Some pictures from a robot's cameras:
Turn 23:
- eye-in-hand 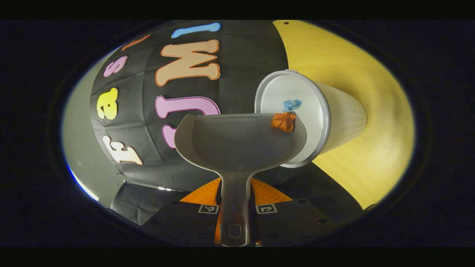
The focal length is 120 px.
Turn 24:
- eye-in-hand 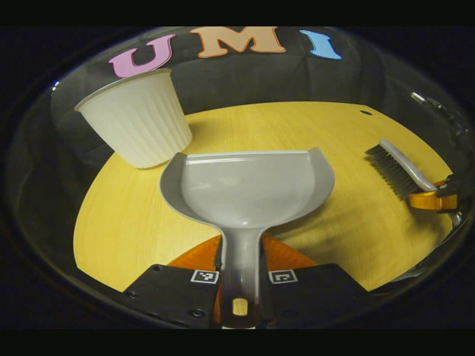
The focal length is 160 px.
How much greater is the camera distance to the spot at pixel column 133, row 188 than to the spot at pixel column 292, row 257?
0.145 m.
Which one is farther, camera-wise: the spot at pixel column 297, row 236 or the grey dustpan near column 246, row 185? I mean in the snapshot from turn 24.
The grey dustpan near column 246, row 185.
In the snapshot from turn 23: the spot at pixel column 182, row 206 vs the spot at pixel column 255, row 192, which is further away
The spot at pixel column 255, row 192.
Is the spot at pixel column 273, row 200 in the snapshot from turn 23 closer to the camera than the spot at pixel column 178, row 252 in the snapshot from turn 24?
Yes.
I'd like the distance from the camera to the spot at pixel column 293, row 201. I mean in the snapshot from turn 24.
0.162 m.
